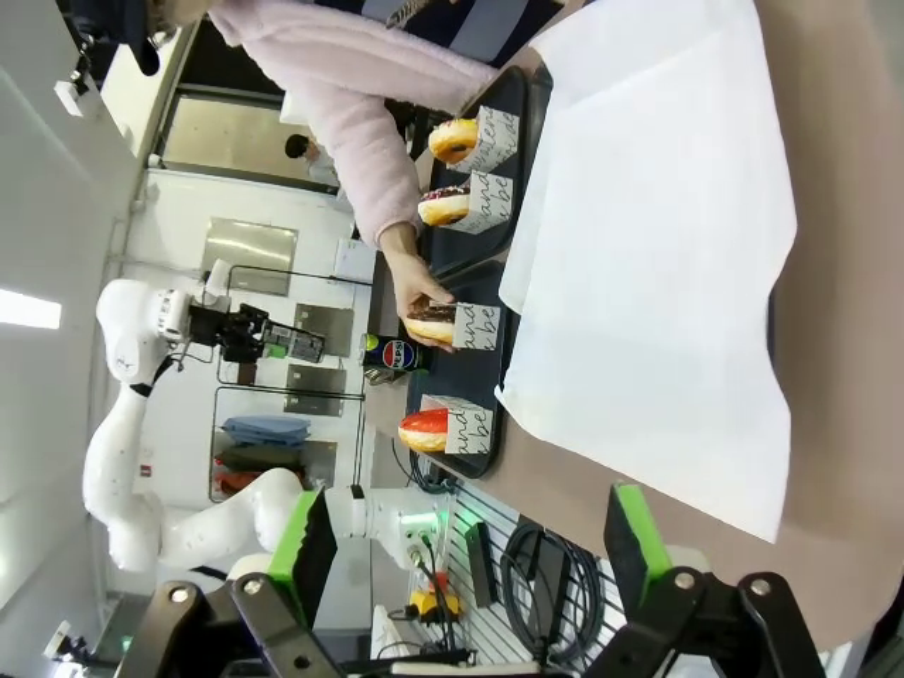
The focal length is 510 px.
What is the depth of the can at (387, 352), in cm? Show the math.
Physical span ~ 10.1 cm
Edge pixels: (362, 350), (424, 356)
Apparent span = sqrt((424 - 362)**2 + (356 - 350)**2) = 62 px
Distance from the camera = focal length * physical span / apparent span = 510 * 10.1 / 62 = 83.1 cm
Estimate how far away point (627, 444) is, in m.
0.35
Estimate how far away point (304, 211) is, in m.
3.06
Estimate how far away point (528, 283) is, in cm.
49.9
